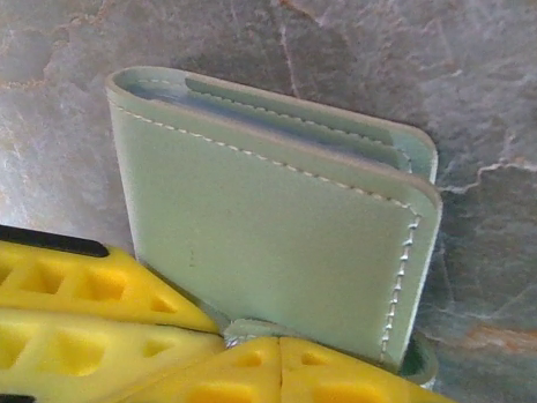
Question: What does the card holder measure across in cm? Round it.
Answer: The physical width of the card holder comes out to 5 cm.

